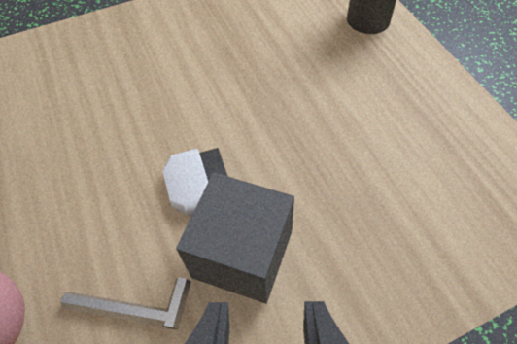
### Quick sanity check: is the hex key seen at [133, 309] closer than 8 inches to the end effector tips?
Yes

### Quick sanity check: is the plug seen at [190, 177] closer than 8.2 inches to the end effector tips?
Yes

### Quick sanity check: is the cube seen at [237, 236] closer than 4 inches to the end effector tips?
Yes

### Quick sanity check: is the surface at [224, 110] closer than 3 inches to the end effector tips?
No

